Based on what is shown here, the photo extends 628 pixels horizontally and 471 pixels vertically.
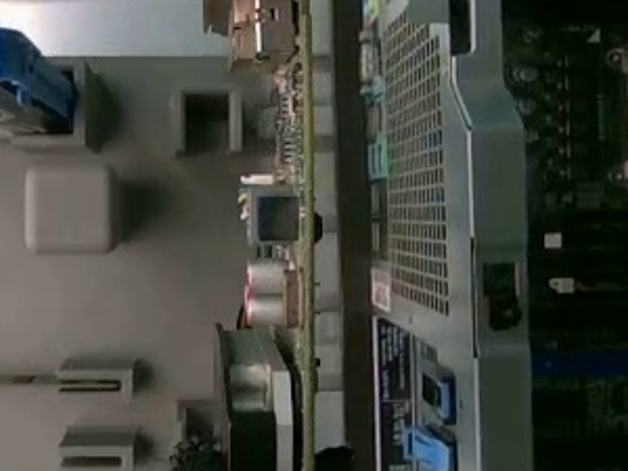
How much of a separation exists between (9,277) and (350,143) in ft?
0.582

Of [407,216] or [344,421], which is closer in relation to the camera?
[407,216]

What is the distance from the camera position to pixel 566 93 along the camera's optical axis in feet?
1.318

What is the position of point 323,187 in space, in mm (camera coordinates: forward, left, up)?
(409, -4, 24)

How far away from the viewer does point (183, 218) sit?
40.0cm

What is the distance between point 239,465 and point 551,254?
0.293 metres

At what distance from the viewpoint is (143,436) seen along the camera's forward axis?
1.308ft

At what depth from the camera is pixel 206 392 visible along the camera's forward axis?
1.321ft

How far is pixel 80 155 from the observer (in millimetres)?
387

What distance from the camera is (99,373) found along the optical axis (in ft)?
1.222

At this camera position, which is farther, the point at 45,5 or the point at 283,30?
the point at 45,5

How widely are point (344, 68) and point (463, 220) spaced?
16.0 cm

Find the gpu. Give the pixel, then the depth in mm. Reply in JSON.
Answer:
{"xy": [262, 394], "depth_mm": 142}

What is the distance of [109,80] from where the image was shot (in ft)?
1.291

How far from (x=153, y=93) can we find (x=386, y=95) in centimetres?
11.6

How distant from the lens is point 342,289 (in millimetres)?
399

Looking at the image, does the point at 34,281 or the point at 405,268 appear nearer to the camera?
the point at 405,268

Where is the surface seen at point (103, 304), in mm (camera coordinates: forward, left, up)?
(396, 103, -34)
